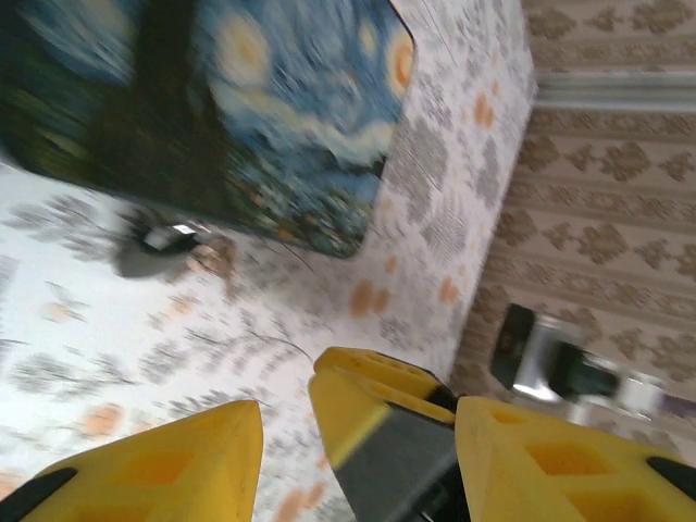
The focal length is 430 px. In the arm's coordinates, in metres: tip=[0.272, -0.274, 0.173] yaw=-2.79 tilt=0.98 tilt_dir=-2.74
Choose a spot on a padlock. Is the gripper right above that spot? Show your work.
Padlock: pixel (158, 243)
Where the gripper would land: (43, 265)
Offset right in the picture ≈ 0.038 m
Offset up in the picture ≈ 0.002 m
Picture right, in the arm's axes = (cos(yaw), sin(yaw)) = (cos(-2.79), sin(-2.79)) = (-0.939, -0.344)
Picture up, in the arm's axes = (-sin(yaw), cos(yaw)) = (0.344, -0.939)
Move = offset right × picture right + offset up × picture up = 0.038 × (-0.939, -0.344) + 0.002 × (0.344, -0.939) = (-0.035, -0.015) m
New position = tip + move = (0.272, -0.274) + (-0.035, -0.015) = (0.237, -0.289) m
Distance to move = √((-0.035)² + (-0.015)²) = 0.038 m
Lined up (within 0.02 m)? 0.038 ≥ 0.02, so no
